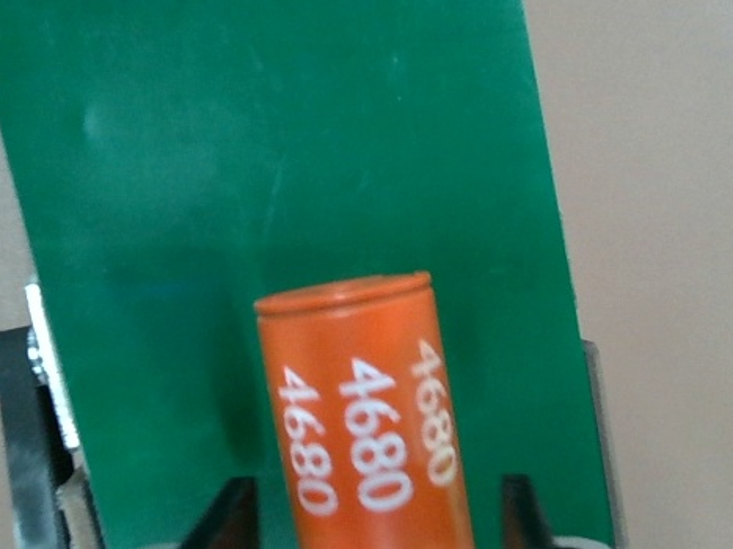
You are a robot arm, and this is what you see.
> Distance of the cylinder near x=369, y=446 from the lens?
13.6 centimeters.
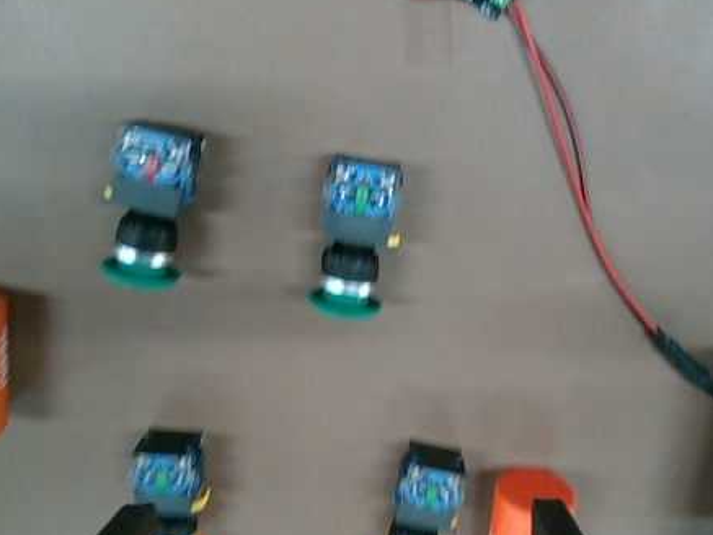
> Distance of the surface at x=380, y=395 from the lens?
36.6 centimeters.
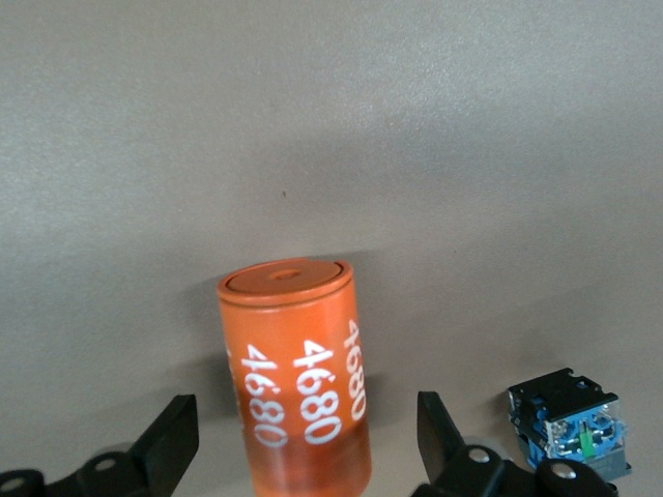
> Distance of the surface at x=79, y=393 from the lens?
15.1 centimeters.
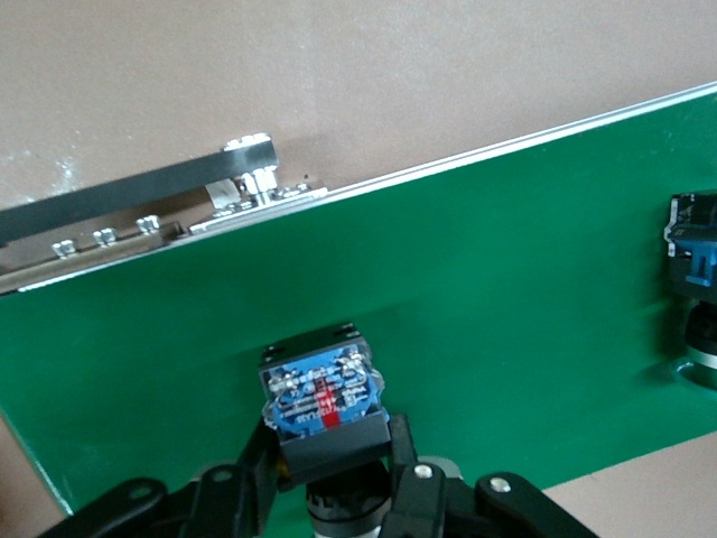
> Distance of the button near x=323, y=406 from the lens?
13.3 centimeters.
